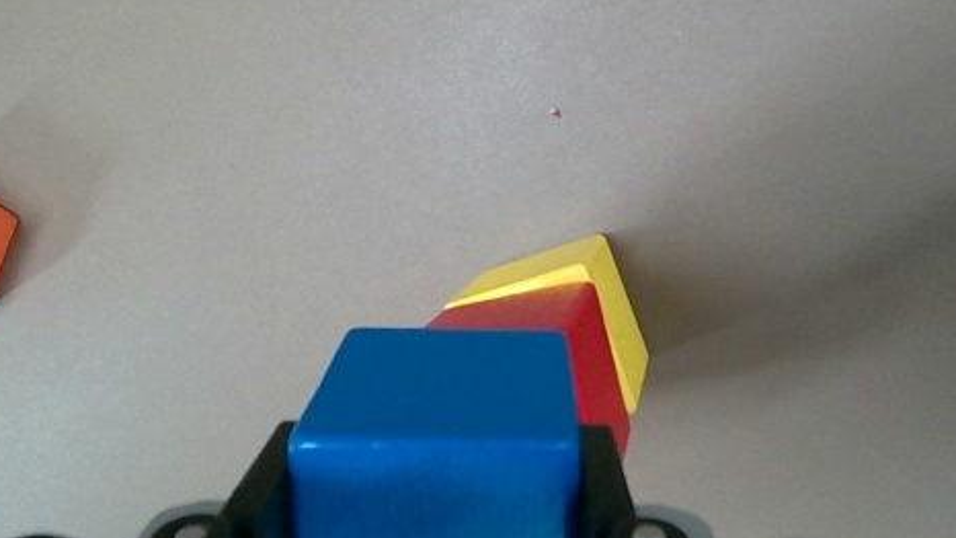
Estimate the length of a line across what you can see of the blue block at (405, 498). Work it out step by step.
Actual size ≈ 4.7 cm
Edges: (292, 498), (577, 498)
Apparent size = 577 - 292 = 285 px
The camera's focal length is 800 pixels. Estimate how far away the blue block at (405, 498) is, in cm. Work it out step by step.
Distance = focal length × actual size / apparent size = 800 × 4.7 / 285 = 13.2 cm
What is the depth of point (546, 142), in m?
0.29
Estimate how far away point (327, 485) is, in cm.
13.1
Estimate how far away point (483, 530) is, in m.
0.13
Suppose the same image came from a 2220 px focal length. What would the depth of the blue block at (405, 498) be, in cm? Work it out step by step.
Distance = focal length × actual size / apparent size = 2220 × 4.7 / 285 = 36.6 cm
